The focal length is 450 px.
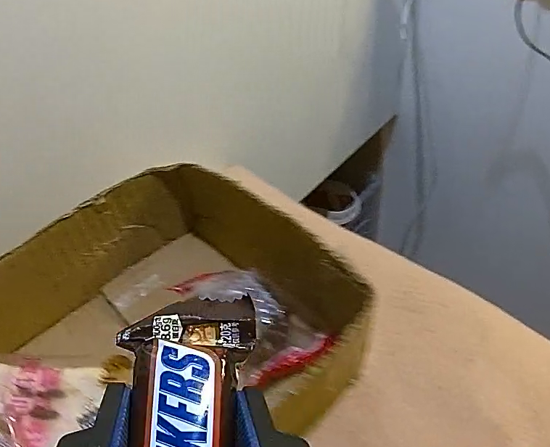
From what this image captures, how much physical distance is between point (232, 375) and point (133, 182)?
186mm

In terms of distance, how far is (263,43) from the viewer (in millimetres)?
390

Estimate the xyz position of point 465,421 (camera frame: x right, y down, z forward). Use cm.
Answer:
(10.3, 9.5, 19.9)

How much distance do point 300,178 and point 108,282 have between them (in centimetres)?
29.7

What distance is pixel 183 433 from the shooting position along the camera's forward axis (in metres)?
0.098

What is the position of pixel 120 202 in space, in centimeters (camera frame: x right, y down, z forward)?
(-9.6, -1.4, 26.8)

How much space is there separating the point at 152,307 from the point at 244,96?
8.69 inches

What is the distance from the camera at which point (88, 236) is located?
0.853ft

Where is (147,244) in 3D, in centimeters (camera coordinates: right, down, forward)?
(-8.5, 1.3, 29.0)

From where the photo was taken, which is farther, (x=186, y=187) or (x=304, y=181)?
(x=304, y=181)

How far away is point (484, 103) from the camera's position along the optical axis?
1.864 feet

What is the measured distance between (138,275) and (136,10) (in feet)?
0.604

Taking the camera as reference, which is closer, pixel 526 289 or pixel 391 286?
pixel 391 286

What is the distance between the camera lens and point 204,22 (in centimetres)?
32.7

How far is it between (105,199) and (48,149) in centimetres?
5.3

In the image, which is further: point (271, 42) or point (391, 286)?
point (271, 42)

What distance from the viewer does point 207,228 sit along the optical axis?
29.7 cm

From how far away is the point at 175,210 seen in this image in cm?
29.6

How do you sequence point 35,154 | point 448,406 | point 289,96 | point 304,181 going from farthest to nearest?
point 304,181 → point 289,96 → point 35,154 → point 448,406

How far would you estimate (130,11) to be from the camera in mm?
272

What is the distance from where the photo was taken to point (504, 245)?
67.0 centimetres

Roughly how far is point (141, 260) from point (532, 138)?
1.776 ft

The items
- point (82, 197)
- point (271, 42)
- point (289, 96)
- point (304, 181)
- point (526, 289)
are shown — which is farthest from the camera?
point (526, 289)
